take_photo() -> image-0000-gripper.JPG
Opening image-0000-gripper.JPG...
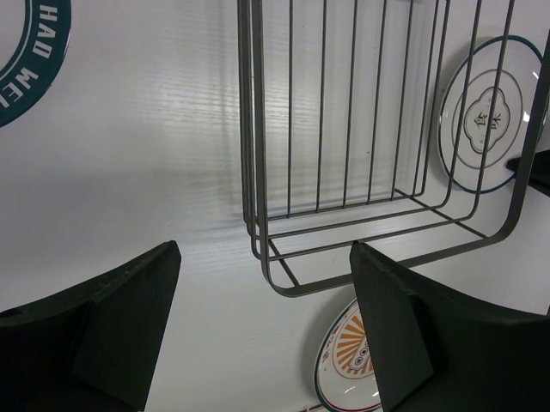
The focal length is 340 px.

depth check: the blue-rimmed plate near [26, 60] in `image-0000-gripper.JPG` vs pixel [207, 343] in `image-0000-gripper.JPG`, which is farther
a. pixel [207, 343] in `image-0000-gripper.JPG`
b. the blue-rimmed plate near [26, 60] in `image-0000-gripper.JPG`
a
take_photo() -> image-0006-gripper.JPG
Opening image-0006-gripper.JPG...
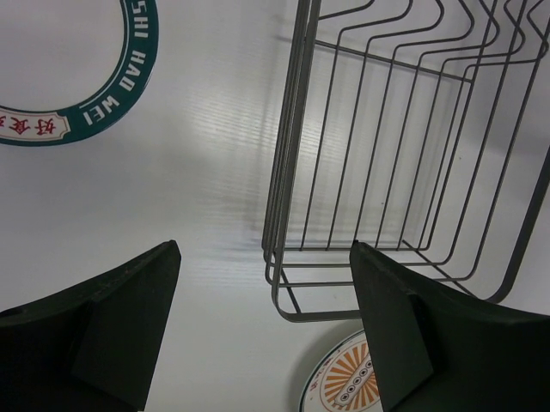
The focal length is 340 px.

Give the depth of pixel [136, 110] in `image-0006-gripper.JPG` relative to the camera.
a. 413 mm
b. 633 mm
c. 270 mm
c
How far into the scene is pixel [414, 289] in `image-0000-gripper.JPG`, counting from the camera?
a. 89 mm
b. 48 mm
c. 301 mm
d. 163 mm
a
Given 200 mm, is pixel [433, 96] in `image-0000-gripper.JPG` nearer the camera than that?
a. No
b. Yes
a
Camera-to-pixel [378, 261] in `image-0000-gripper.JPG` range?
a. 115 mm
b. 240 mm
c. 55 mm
a
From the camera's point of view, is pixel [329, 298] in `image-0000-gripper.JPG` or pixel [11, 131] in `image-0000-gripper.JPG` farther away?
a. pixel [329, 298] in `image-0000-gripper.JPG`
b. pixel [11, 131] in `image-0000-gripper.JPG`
a
